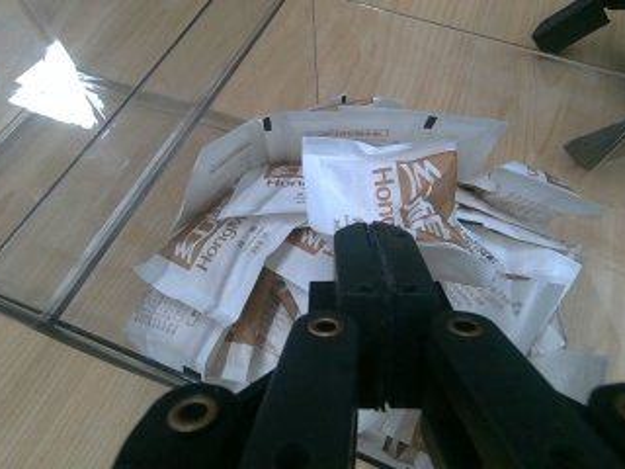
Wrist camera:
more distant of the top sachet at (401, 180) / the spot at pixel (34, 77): the spot at pixel (34, 77)
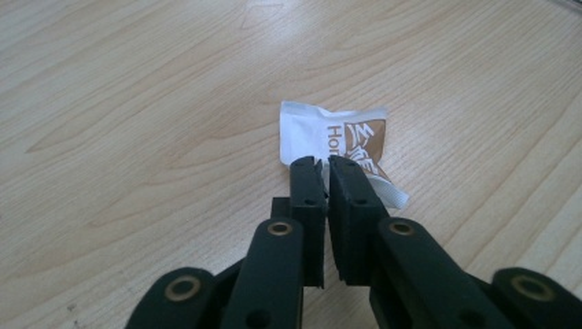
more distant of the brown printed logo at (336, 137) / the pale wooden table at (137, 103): the pale wooden table
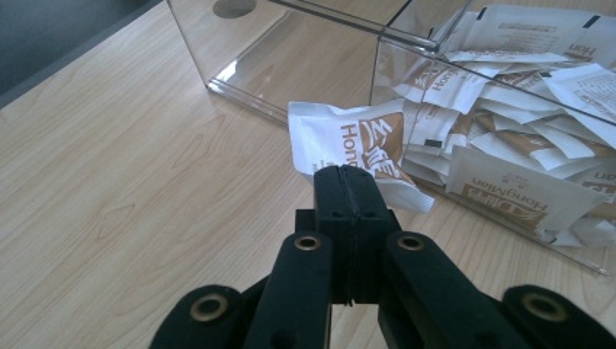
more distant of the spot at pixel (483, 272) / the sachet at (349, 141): the spot at pixel (483, 272)
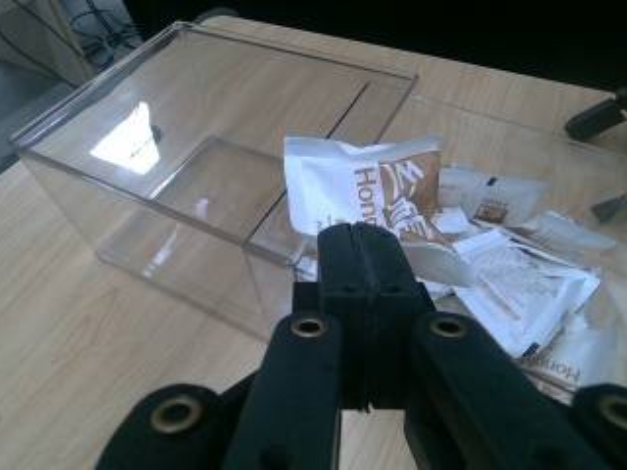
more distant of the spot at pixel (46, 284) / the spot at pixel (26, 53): the spot at pixel (26, 53)
